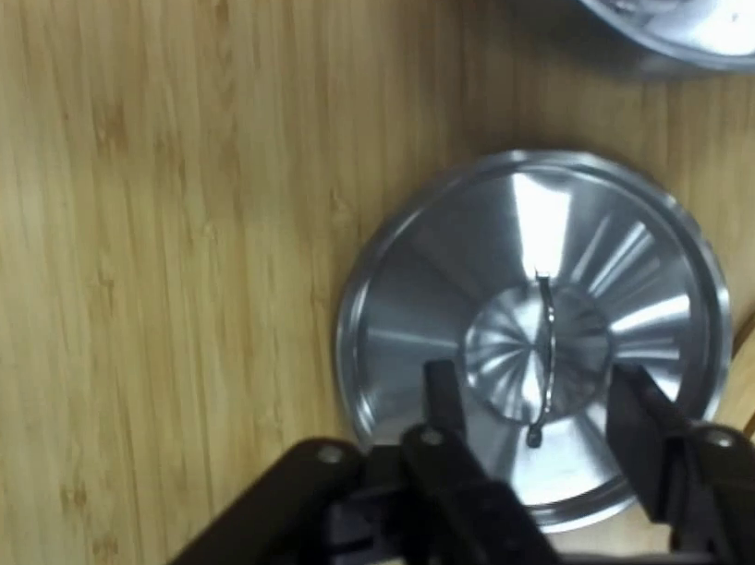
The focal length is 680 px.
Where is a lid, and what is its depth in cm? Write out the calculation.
Position in the image: (408, 293)
Edge pixels: (366, 245), (715, 410)
Apparent span = √((715 − 366)² + (410 − 245)²) = 386 px
Real span ≈ 12.0 cm
Distance from the camera = focal length × real span / apparent span = 680 × 12.0 / 386 = 21.1 cm
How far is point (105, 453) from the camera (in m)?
0.216
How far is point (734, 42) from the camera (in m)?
0.194
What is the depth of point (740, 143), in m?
0.205
